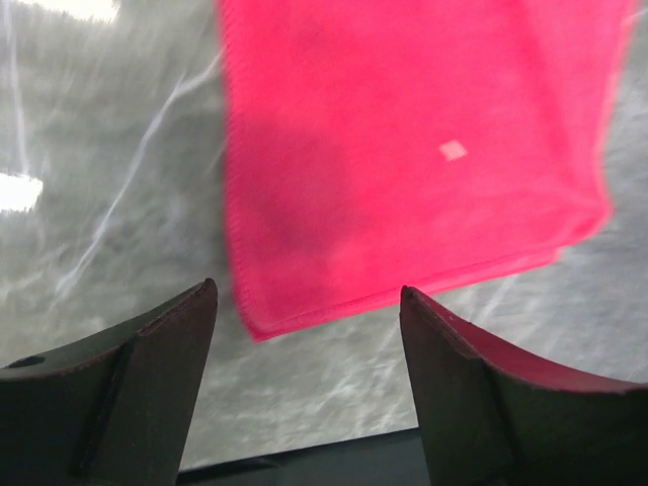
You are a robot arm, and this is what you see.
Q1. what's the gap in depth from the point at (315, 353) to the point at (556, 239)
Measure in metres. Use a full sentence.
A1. The extra depth of the point at (556, 239) over the point at (315, 353) is 0.062 meters.

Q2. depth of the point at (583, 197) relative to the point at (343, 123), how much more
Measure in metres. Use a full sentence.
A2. The distance from the camera to the point at (583, 197) exceeds that to the point at (343, 123) by 0.109 meters.

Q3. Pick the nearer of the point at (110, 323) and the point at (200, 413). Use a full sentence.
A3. When the point at (110, 323) and the point at (200, 413) are compared by distance to the camera, the closer is the point at (110, 323).

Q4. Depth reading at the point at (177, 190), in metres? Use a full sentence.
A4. From where the picture was taken, the point at (177, 190) is about 0.185 meters away.

